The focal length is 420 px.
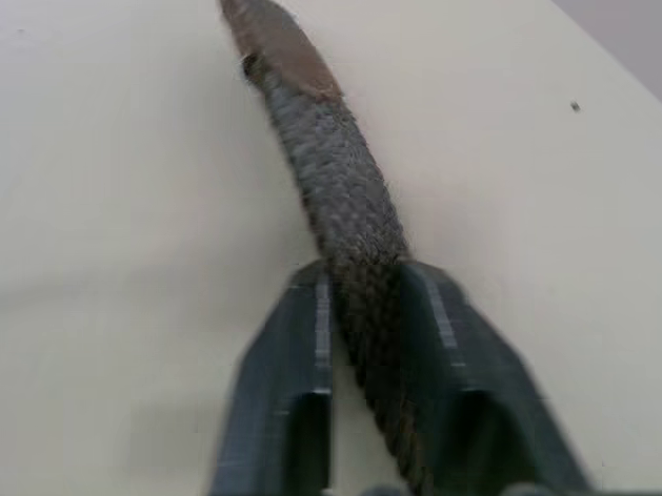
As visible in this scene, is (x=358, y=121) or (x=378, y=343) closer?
(x=378, y=343)

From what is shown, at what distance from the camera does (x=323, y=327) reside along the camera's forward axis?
69 mm

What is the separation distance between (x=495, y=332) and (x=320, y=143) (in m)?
0.055

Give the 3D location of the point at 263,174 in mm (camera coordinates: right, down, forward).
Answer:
(-18, -19, 109)

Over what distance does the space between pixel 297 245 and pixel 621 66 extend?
5.22 inches

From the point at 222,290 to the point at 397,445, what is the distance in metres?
0.050

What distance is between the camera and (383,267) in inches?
3.59

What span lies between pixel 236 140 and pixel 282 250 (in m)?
0.034

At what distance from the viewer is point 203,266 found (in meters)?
0.097

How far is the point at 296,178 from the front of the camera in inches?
3.74

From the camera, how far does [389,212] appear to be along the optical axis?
0.099m

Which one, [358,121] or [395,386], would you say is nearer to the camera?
[395,386]

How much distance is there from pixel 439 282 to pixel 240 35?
79 mm

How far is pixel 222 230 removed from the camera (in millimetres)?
101

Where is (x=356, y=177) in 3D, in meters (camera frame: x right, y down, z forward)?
(0.006, -0.017, 0.096)

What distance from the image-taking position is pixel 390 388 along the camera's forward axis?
8.4 centimetres

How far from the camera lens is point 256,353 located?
0.221ft

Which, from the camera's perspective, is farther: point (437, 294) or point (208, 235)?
point (208, 235)

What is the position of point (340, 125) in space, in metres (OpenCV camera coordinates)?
(0.002, -0.030, 0.100)

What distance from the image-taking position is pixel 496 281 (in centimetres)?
10.3
